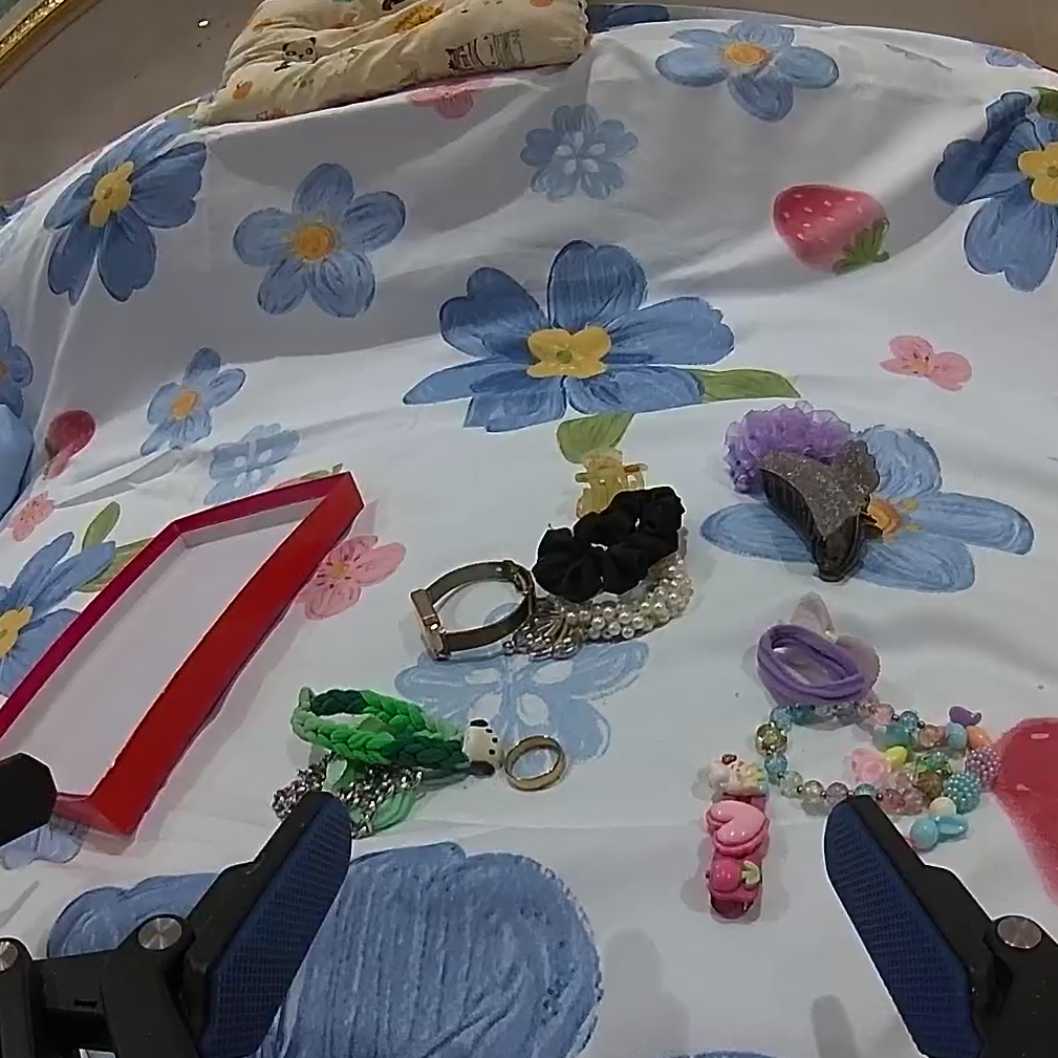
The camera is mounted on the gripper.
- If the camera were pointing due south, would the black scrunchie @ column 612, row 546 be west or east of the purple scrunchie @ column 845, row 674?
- east
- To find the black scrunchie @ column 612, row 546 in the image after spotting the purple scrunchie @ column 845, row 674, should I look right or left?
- left
